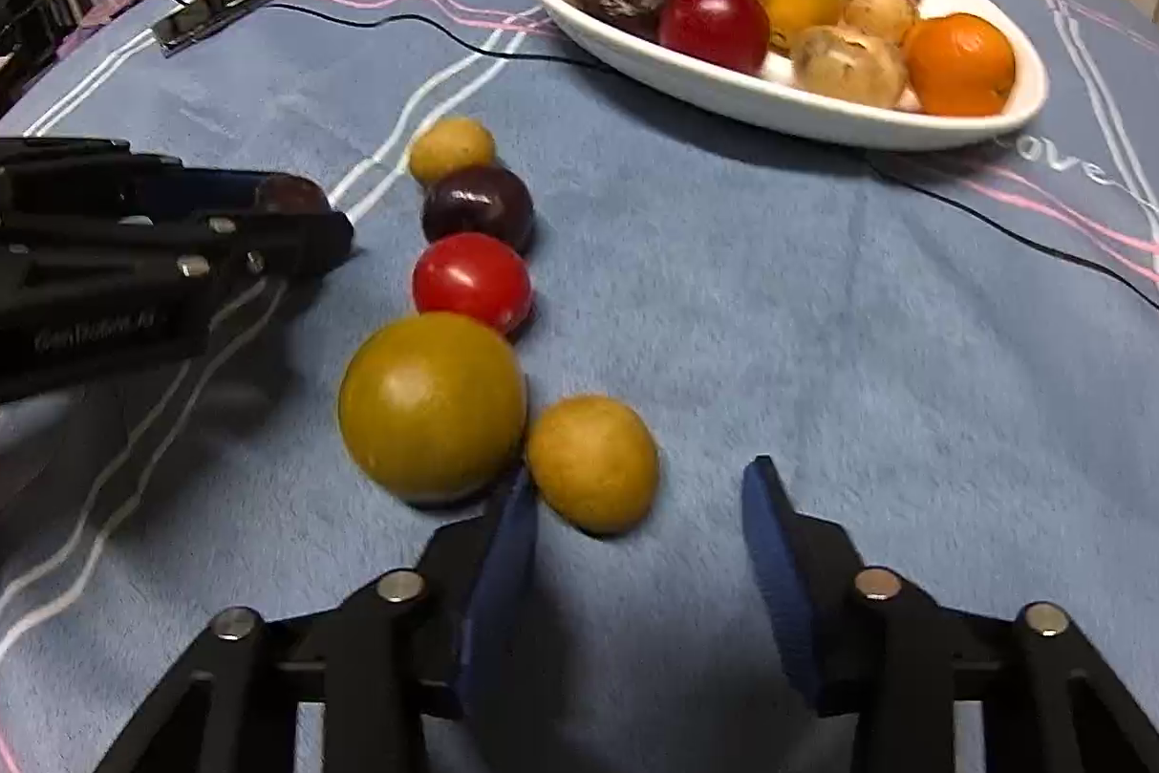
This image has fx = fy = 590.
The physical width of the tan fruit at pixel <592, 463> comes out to 3.0 cm.
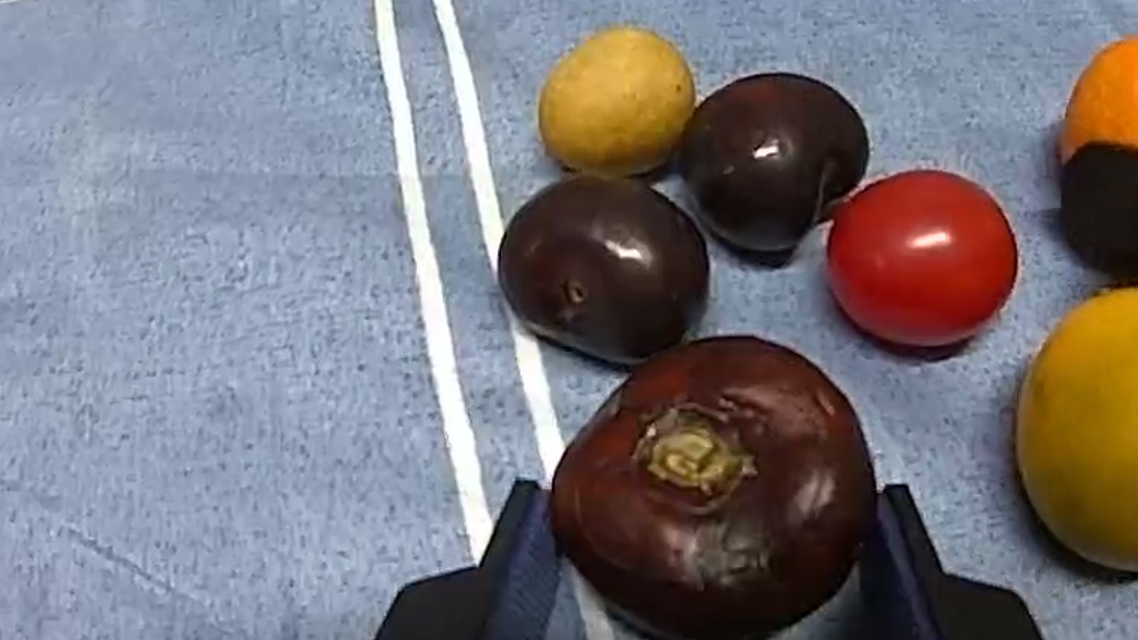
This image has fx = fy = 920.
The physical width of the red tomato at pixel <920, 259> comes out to 3.1 cm.
